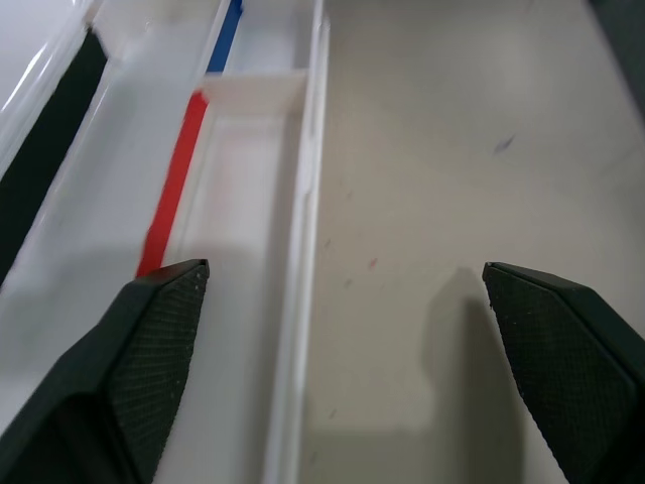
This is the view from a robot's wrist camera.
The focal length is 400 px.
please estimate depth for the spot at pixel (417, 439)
About 8.9 centimeters from the camera.
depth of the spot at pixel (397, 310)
It's roughly 10.4 centimeters from the lens.
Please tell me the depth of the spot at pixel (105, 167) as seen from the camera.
I'd estimate 12.0 centimeters.
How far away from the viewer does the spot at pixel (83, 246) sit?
10.7 centimeters or so.
